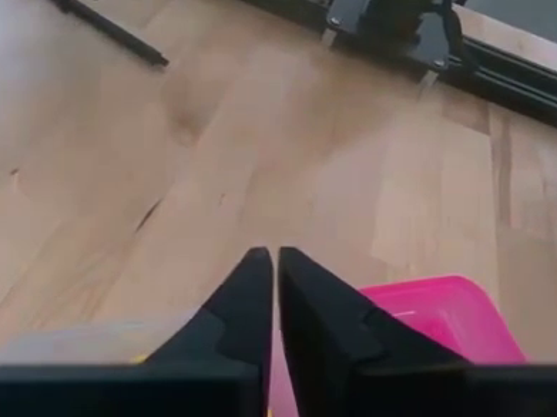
**Question:** Work out how far the spot at pixel (108, 177) is from the camera's viewpoint. In mm, please. Answer in JSON.
**Answer:** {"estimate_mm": 293}

**Question:** I'm trying to figure out if the spot at pixel (349, 343) or the spot at pixel (542, 103) is closer to the camera. Which? Answer in JSON.
**Answer:** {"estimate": "spot at pixel (349, 343)"}

**Question:** From the camera, how far is the spot at pixel (93, 221) (mm)? Answer in JSON.
**Answer:** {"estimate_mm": 271}

**Question:** What depth would a depth sensor at the camera report for the spot at pixel (328, 276) (mm)? Answer in JSON.
**Answer:** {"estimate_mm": 91}

**Question:** Tell which is farther away: the spot at pixel (93, 170) or the spot at pixel (552, 74). Answer in JSON.
**Answer:** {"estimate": "spot at pixel (552, 74)"}

**Question:** Estimate the true distance between the spot at pixel (349, 343) and the spot at pixel (108, 177). In mm, please. Answer in JSON.
**Answer:** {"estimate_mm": 260}

